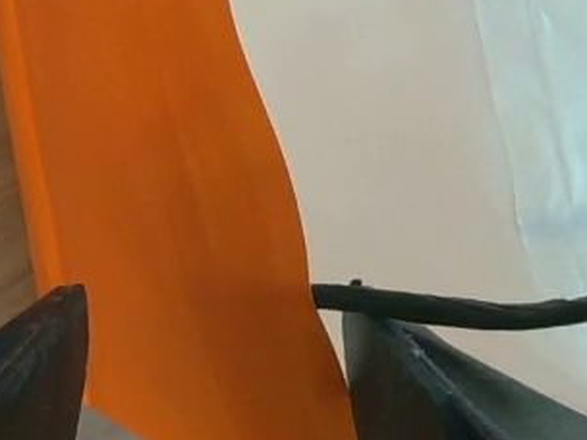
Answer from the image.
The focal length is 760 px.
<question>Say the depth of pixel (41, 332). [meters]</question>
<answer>roughly 0.111 meters</answer>
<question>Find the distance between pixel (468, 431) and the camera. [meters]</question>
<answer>roughly 0.082 meters</answer>
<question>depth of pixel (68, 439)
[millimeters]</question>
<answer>roughly 127 millimeters</answer>
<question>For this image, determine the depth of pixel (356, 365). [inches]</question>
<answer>roughly 5.4 inches</answer>
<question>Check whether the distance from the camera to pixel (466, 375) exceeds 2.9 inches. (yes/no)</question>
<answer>yes</answer>
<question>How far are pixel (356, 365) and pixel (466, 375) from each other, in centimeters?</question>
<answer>roughly 4.1 centimeters</answer>
